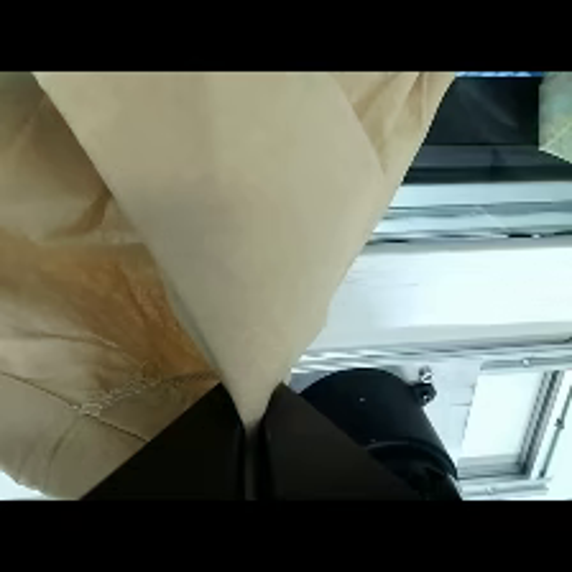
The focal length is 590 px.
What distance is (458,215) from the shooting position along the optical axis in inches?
15.02

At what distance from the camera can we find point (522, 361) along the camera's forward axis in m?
0.441

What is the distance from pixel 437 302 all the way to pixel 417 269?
32 mm

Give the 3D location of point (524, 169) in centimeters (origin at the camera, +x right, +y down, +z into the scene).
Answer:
(17.5, -9.4, 37.3)

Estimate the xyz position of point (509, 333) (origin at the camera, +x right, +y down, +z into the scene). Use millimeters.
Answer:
(191, 11, 429)

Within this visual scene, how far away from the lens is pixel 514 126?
358 millimetres

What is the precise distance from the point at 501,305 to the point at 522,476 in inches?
7.13

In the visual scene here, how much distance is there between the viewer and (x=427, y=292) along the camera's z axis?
0.403 metres

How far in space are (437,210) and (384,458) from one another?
0.529 feet

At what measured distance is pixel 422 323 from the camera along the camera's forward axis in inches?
16.33

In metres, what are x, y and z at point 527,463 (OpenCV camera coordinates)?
(0.238, 0.125, 0.501)

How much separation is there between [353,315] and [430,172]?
0.106 meters

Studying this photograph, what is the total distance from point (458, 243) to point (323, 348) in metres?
0.115

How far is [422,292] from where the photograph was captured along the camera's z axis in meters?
0.403

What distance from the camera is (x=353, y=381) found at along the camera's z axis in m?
0.415

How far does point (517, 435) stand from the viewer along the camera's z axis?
1.595 ft

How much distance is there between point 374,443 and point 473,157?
0.616 ft

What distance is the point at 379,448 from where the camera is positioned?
0.357m
